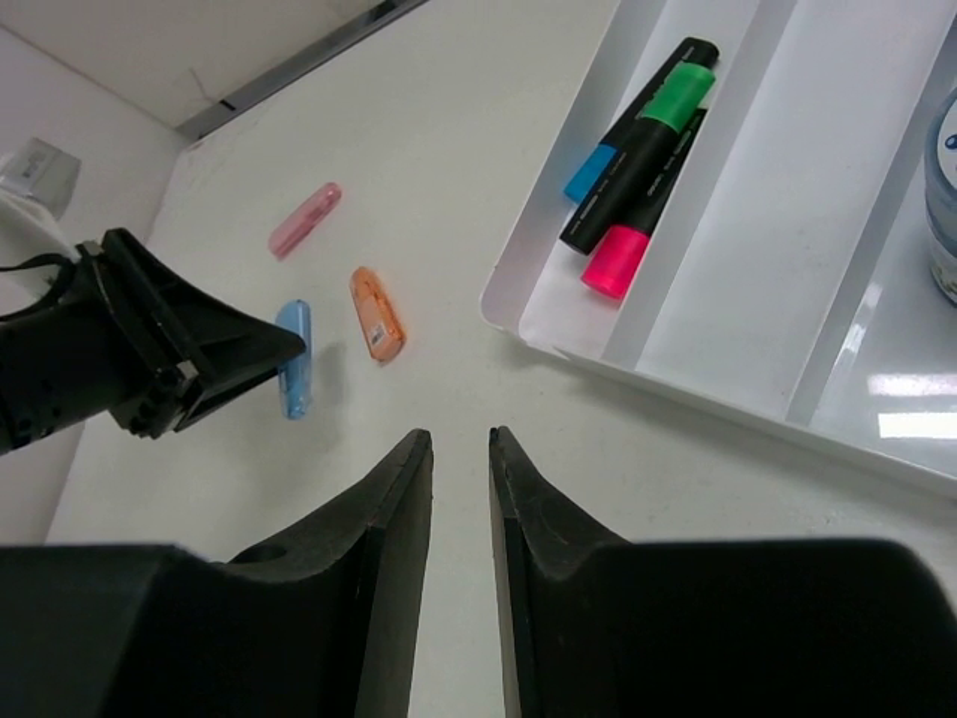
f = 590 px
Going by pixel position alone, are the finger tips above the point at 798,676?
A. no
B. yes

B

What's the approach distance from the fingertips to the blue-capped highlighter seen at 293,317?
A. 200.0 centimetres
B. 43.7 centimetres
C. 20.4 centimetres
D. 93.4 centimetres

C

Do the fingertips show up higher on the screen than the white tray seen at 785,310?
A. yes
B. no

B

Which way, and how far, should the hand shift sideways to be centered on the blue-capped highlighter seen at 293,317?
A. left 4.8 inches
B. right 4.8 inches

A

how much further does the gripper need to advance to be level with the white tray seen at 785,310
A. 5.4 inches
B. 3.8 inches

B

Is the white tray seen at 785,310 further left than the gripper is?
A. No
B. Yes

A

